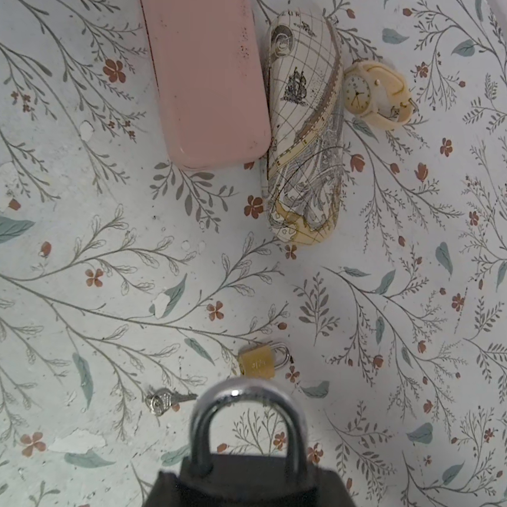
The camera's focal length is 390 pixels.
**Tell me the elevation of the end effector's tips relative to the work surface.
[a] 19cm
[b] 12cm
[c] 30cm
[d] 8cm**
a

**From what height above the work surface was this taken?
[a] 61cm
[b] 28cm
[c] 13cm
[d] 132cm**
b

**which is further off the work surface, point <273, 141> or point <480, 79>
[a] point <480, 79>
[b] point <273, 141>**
b

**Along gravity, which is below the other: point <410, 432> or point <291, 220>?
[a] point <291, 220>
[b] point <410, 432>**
b

